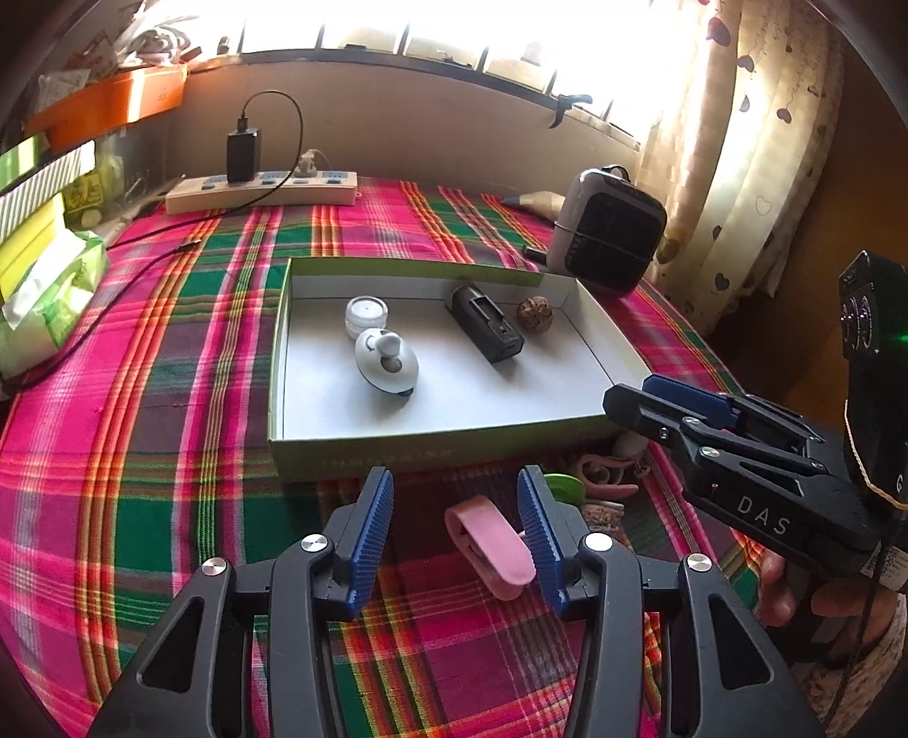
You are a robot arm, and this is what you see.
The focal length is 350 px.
Which way do you tap the brown wrinkled walnut @ (534, 311), right or left in this view, to open the gap between it and the knob @ (386, 360)?
right

Held up as a printed transparency and seen from its printed side, which side of the knob @ (386, 360) would the brown wrinkled walnut @ (534, 311) be on, right or left?
right

If this photo were converted to a disparity image with closer points shown lighter, which would be lighter, the brown wrinkled walnut @ (534, 311) or the pink flat silicone clip @ (491, 545)?
the pink flat silicone clip

